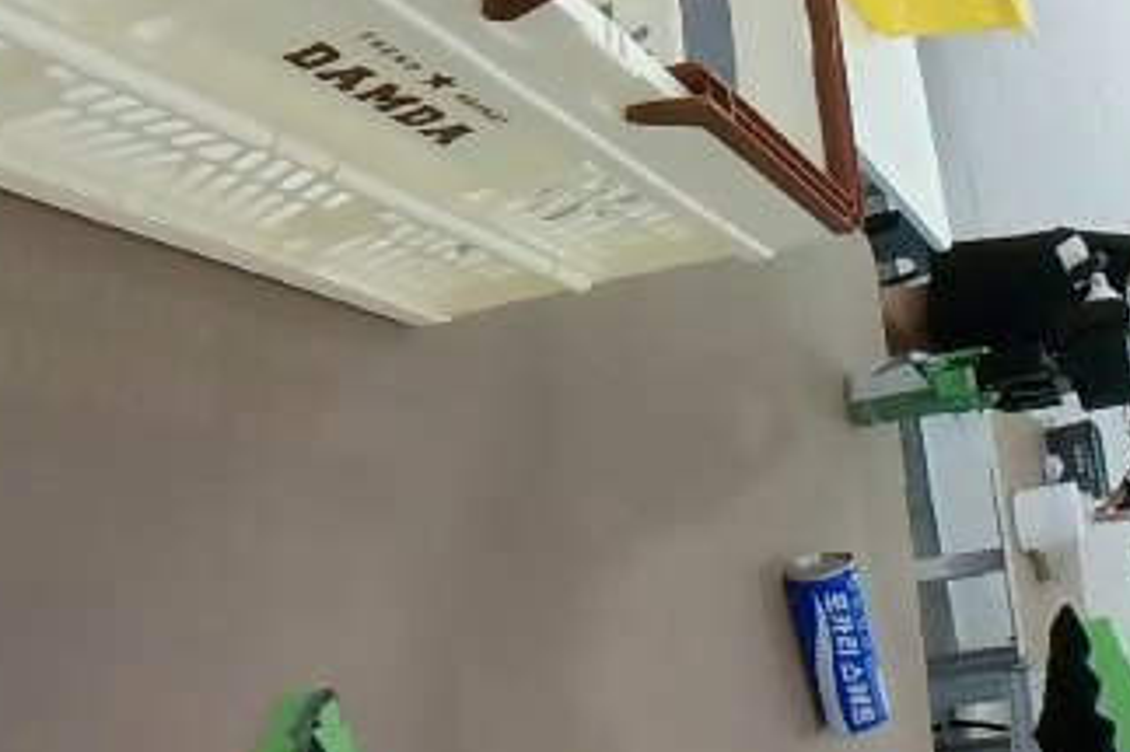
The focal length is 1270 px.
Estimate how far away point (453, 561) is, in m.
0.54
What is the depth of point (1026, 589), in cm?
273.3
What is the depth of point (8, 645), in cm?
32.5
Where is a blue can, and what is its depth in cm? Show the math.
Pixel: (820, 582)
Edge pixels: (817, 558), (858, 731)
Span in the image = sqrt((858 - 817)**2 + (731 - 558)**2) = 178 px
Actual span ~ 13.7 cm
Depth = focal length * actual span / span in the image = 1270 * 13.7 / 178 = 97.7 cm
